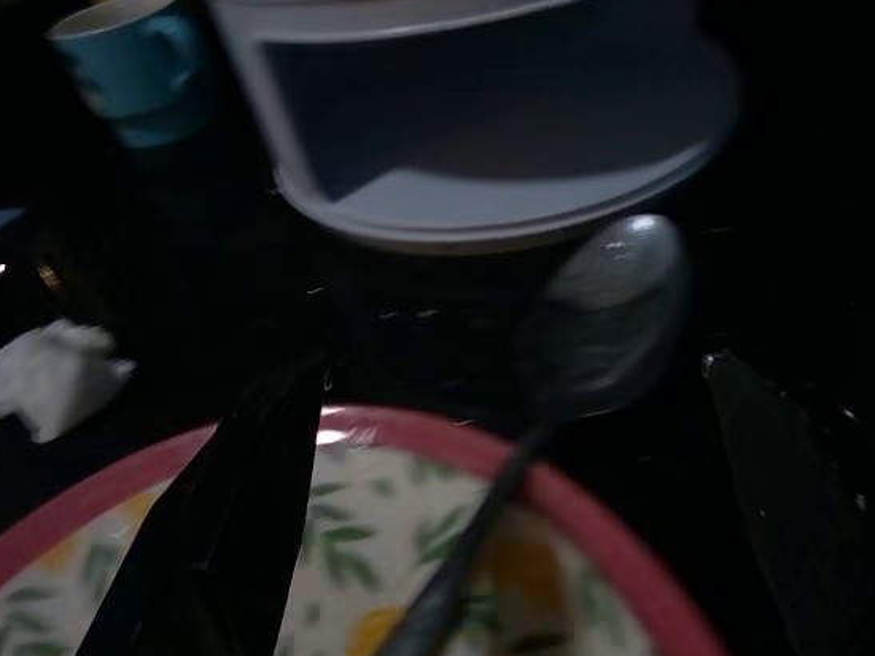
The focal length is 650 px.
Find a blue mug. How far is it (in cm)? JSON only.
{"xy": [137, 59], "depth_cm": 37.6}
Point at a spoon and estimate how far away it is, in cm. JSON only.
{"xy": [600, 306], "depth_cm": 22.2}
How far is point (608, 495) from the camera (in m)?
0.171
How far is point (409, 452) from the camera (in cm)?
19.1
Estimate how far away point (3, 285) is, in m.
0.333
